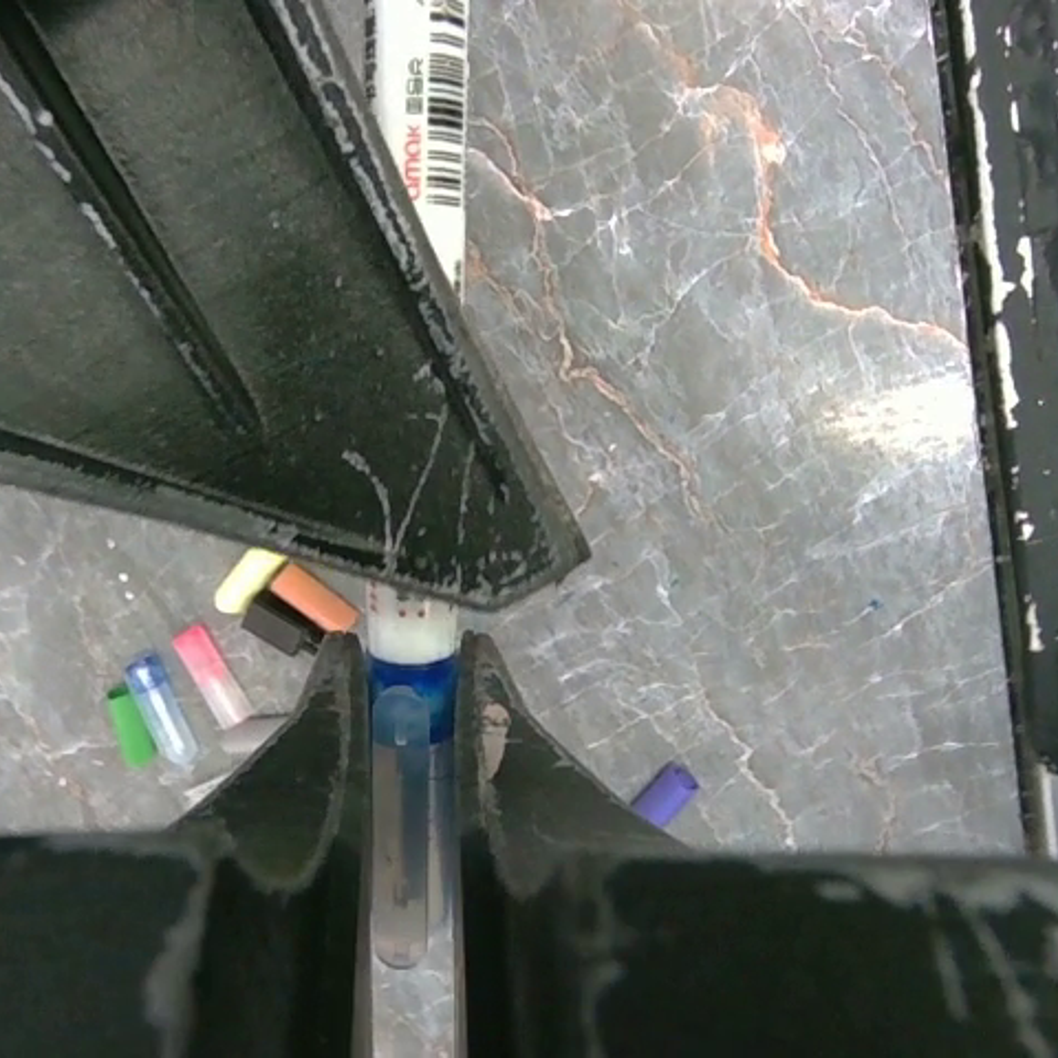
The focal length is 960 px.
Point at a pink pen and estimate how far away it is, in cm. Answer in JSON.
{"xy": [192, 640], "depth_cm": 35.2}
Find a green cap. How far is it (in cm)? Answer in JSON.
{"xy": [126, 721], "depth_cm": 36.7}
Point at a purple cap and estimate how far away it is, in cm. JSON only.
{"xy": [673, 787], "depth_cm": 32.1}
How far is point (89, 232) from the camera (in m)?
0.079
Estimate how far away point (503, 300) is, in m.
0.293
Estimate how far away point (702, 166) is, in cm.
26.9
